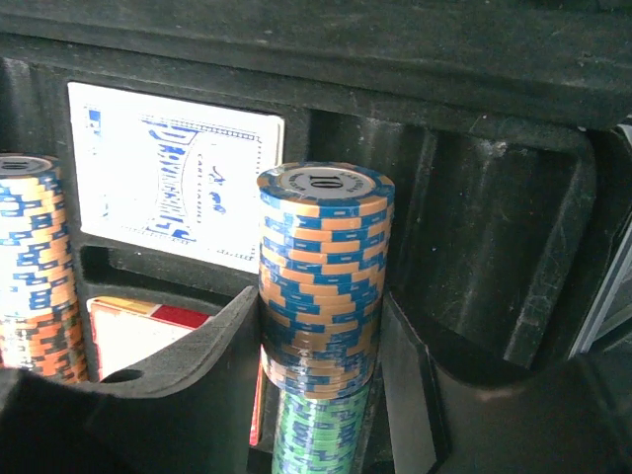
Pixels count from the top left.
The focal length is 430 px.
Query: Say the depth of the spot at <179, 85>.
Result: Approx. 145 mm.
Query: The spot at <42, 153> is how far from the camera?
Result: Approx. 198 mm.
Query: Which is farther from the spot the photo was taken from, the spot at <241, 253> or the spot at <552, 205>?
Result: The spot at <241, 253>.
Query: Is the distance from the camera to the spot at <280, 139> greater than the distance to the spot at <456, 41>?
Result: Yes.
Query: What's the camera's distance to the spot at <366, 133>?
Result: Approx. 165 mm.
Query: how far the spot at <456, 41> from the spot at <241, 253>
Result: Approx. 115 mm.
